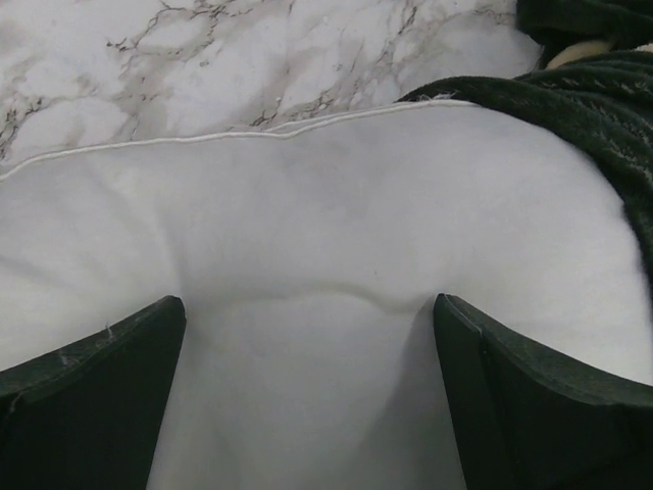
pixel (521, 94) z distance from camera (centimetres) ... 18.4
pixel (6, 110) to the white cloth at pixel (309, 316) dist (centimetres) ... 30.5
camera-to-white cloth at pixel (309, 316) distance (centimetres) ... 15.2
